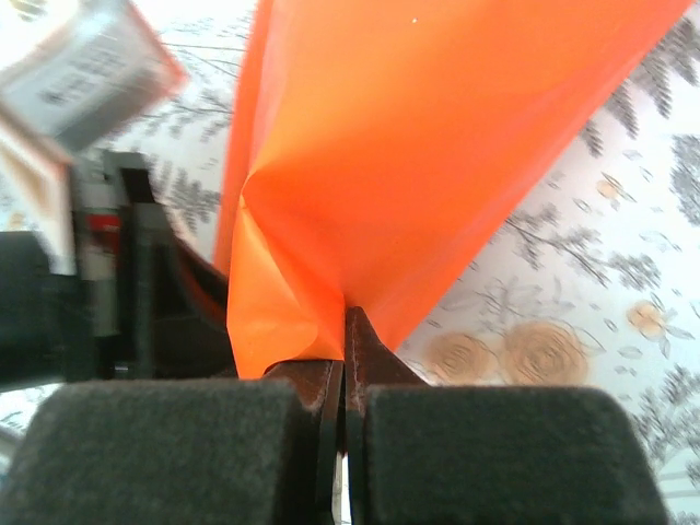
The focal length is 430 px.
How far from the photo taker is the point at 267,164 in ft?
0.394

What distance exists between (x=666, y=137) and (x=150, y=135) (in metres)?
0.307

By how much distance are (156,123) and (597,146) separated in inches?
10.73

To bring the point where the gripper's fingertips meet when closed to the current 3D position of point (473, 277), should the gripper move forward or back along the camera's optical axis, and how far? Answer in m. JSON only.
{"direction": "forward", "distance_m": 0.077}

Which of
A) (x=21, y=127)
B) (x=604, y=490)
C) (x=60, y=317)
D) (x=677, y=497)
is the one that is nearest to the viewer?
(x=604, y=490)

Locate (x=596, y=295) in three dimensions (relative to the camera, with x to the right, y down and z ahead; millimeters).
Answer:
(121, 17, 211)

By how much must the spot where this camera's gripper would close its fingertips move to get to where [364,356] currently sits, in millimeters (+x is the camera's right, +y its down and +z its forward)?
(5, 3, -51)

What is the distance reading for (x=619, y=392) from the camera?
202 mm

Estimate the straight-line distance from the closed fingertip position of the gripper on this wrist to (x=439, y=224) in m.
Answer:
0.047

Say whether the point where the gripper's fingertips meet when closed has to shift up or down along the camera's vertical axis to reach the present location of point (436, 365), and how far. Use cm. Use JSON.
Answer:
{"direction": "down", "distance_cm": 3.6}

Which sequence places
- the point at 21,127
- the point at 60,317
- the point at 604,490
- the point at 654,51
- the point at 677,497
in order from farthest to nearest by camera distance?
the point at 654,51 > the point at 677,497 > the point at 60,317 > the point at 21,127 > the point at 604,490

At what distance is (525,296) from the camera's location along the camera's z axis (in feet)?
0.718

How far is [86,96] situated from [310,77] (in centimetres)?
6.2

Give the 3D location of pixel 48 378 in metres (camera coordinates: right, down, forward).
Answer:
(-0.107, 0.042, 0.150)

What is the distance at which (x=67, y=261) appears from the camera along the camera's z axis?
0.121 metres

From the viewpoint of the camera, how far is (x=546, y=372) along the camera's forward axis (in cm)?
21.1

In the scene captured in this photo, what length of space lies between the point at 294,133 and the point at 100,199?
66 millimetres

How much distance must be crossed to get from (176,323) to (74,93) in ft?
0.277

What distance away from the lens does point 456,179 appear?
15.3cm

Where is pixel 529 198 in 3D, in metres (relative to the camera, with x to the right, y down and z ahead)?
(0.094, -0.033, 0.226)

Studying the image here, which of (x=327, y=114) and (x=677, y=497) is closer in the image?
(x=327, y=114)

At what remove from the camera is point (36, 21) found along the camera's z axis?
0.327ft

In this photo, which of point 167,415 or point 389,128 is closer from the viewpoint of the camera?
point 167,415

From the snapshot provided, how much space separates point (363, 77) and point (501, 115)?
5.4 centimetres

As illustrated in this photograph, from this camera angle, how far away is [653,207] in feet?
0.691

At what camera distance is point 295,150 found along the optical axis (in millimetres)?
124

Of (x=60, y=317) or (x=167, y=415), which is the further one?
(x=60, y=317)
